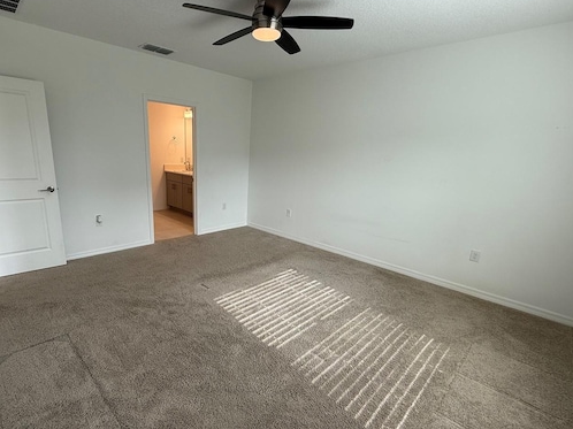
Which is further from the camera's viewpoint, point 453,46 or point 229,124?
point 229,124

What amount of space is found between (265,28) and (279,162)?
2.61m

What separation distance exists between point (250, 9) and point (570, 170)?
287 centimetres

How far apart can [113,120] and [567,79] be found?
4.29 m

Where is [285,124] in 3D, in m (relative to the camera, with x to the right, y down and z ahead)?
(-0.04, -1.31, 4.46)

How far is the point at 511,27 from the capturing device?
2683 mm

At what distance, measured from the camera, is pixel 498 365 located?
7.07 feet

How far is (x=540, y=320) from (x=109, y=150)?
469cm

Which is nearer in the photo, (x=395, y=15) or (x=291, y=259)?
(x=395, y=15)

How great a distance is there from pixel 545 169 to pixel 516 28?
1183 millimetres

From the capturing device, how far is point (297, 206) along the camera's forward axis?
4525 millimetres

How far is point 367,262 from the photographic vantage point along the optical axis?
388cm

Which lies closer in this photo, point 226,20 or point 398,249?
point 226,20

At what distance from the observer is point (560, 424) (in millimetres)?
1710

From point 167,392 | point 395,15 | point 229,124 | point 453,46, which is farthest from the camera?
point 229,124

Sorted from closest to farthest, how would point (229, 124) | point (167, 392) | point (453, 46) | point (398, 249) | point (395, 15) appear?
point (167, 392) → point (395, 15) → point (453, 46) → point (398, 249) → point (229, 124)

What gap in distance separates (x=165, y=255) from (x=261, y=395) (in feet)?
8.08

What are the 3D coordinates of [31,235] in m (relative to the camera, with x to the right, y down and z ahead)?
(-2.70, 0.22, 2.86)

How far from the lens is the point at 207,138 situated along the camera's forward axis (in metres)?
4.40

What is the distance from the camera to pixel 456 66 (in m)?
3.06

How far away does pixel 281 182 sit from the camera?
15.3 feet

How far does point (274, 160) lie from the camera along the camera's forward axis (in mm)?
4699

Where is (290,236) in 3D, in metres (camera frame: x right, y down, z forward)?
(0.03, 0.35, 4.68)
